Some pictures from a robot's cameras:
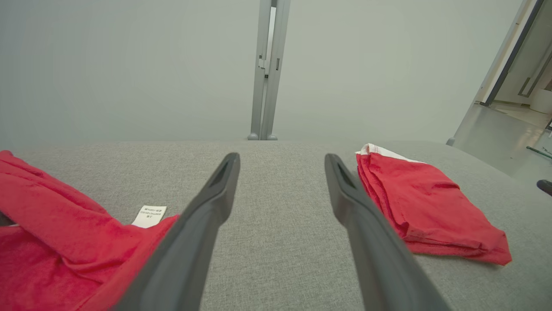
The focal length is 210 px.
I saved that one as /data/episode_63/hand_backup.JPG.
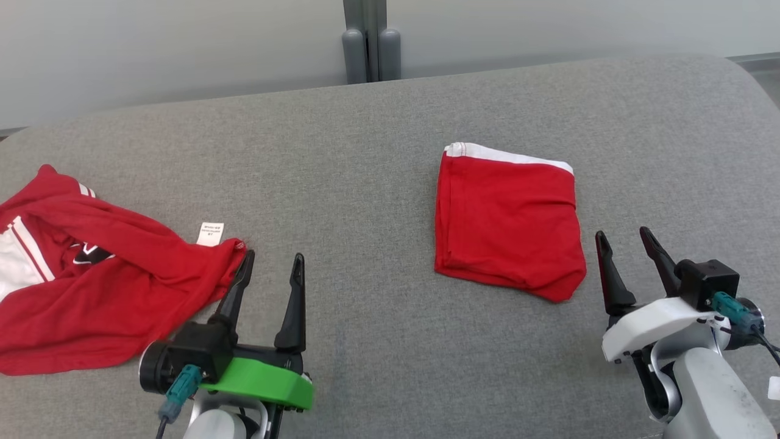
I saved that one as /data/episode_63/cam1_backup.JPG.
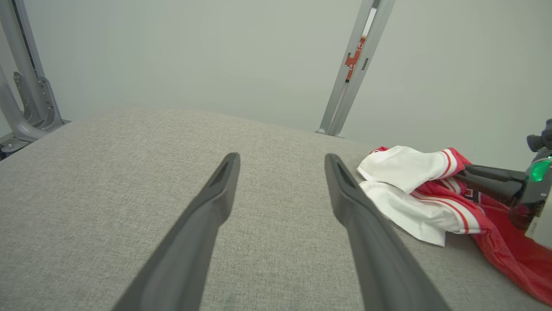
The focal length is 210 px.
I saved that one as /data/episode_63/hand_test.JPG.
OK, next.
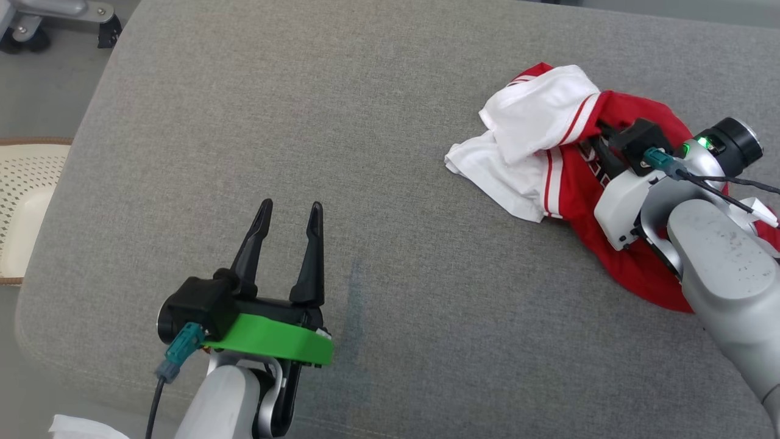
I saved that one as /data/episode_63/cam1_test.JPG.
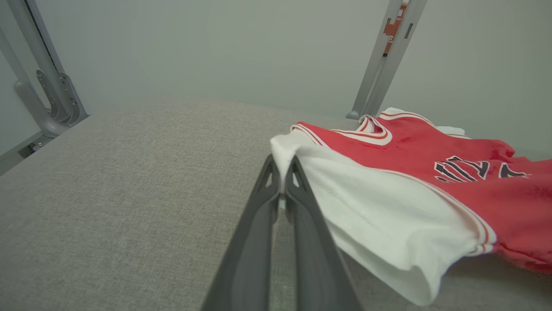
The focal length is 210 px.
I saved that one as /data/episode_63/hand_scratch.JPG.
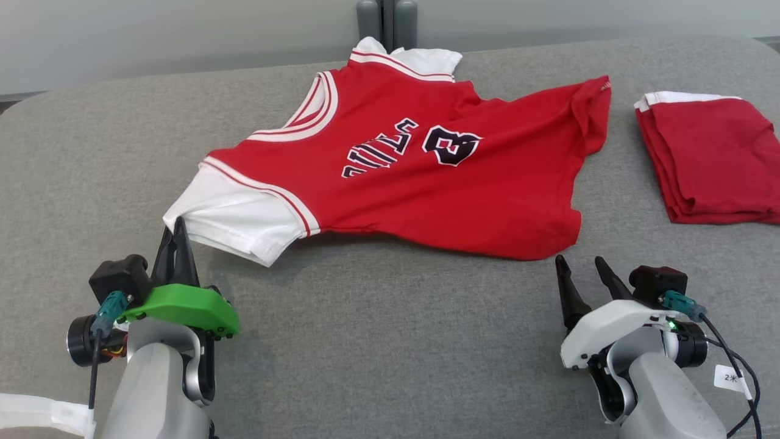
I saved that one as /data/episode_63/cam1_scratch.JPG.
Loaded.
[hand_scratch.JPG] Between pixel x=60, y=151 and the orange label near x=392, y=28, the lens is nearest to pixel x=60, y=151.
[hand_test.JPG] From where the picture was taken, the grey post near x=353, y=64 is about 0.646 meters away.
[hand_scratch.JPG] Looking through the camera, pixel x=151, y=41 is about 0.606 meters away.
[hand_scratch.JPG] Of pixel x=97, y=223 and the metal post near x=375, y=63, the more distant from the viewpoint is the metal post near x=375, y=63.
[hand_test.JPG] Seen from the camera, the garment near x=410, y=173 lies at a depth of 0.275 meters.
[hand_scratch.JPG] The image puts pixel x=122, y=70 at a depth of 0.674 meters.
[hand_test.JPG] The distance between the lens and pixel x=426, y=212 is 0.248 meters.
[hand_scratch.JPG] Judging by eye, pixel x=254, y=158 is 0.250 meters from the camera.
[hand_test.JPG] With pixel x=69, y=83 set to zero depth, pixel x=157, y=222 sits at -0.504 meters.
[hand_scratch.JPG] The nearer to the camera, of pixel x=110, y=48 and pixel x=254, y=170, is pixel x=254, y=170.
